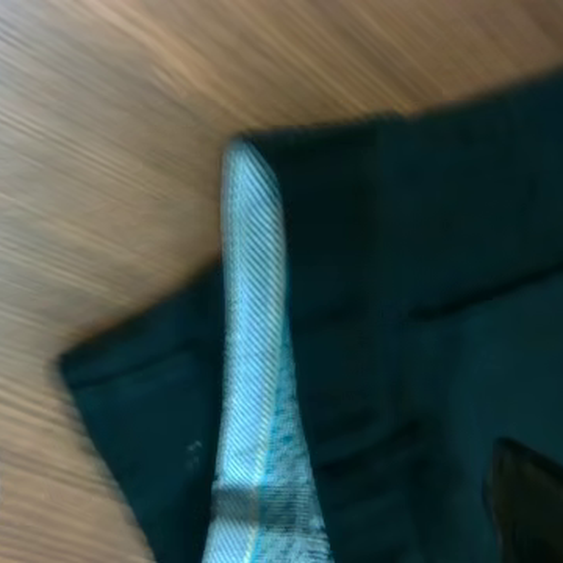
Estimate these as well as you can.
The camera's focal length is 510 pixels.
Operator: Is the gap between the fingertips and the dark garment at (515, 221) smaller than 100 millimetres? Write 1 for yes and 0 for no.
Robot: 0
